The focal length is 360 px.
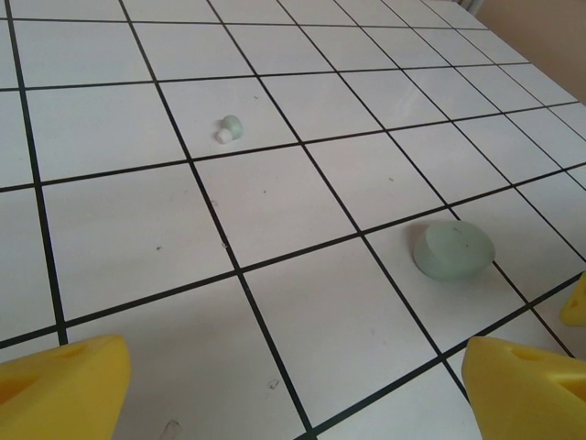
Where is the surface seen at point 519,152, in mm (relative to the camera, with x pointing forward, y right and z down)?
(407, 259, -79)

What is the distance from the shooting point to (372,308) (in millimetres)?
239

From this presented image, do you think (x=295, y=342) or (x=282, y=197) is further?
(x=282, y=197)

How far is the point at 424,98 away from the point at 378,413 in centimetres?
35.4

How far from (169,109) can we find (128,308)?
0.579ft

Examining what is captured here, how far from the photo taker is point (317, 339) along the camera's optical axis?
217 millimetres

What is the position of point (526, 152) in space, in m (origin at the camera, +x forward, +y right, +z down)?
(0.411, 0.270, -0.079)

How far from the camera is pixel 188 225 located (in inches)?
9.52

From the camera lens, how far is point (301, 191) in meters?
0.286

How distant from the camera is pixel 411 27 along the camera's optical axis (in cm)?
54.7

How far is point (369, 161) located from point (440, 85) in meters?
0.210

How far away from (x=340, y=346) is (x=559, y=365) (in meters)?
0.156

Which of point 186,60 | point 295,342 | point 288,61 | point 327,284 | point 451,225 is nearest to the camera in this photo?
point 295,342

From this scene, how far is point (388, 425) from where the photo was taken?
0.649 feet

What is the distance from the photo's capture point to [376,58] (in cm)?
45.4

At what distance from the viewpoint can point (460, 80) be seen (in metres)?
0.479

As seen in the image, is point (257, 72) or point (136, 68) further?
point (257, 72)
